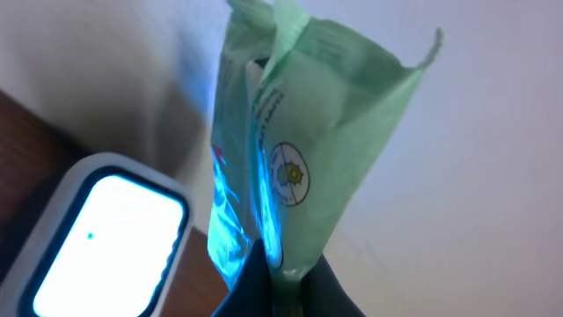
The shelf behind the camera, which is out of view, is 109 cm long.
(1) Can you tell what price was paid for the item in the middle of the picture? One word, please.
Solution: Unknown
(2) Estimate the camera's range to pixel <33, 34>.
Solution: Approximately 0.177 metres
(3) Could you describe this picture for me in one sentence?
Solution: A dark gripper holds up a crinkled pale green packet with blue light on it, beside a device with a brightly glowing panel and in front of a blurry whitish background.
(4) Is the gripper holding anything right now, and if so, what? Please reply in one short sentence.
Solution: It's holding a pale green packet with a round printed emblem.
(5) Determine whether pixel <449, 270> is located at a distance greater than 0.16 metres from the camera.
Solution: Yes
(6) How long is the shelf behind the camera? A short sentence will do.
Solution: The shelf behind the camera is 109 cm long.
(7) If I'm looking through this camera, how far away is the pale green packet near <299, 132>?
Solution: Approximately 0.074 metres
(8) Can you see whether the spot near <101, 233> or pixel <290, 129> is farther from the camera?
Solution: The spot near <101, 233>
